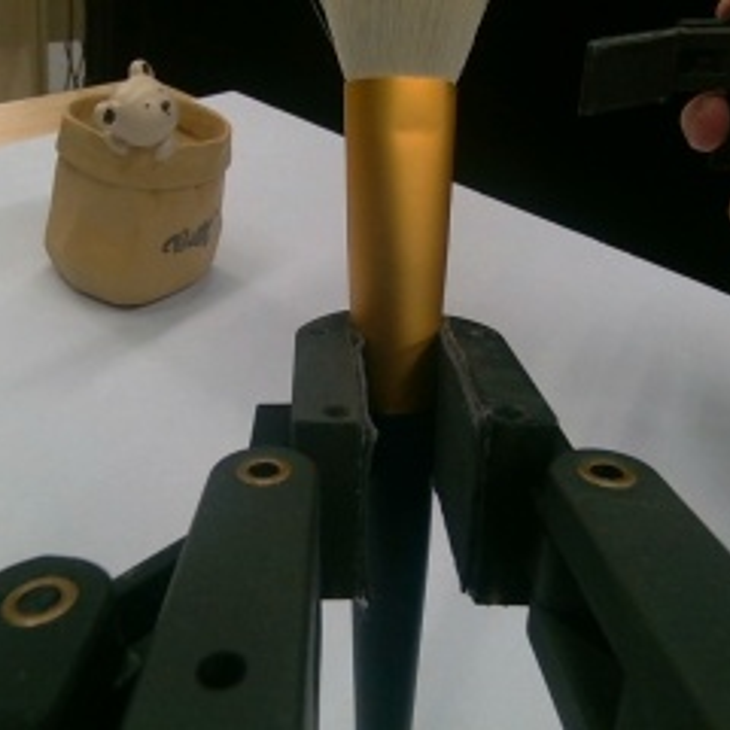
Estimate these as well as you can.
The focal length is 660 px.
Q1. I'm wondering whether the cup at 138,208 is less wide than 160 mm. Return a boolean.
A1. true

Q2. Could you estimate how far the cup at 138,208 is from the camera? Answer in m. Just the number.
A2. 0.284

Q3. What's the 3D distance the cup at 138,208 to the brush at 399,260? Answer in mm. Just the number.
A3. 226

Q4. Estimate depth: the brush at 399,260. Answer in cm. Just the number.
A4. 8.4

